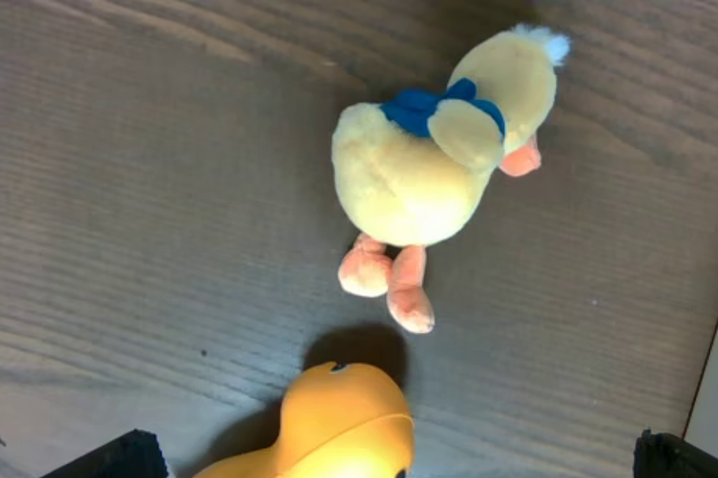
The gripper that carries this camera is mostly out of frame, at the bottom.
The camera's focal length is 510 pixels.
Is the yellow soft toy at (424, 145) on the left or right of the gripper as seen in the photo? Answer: right
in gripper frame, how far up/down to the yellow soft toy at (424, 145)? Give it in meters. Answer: 0.031 up
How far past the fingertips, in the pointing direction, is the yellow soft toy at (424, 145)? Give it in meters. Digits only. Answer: 0.139
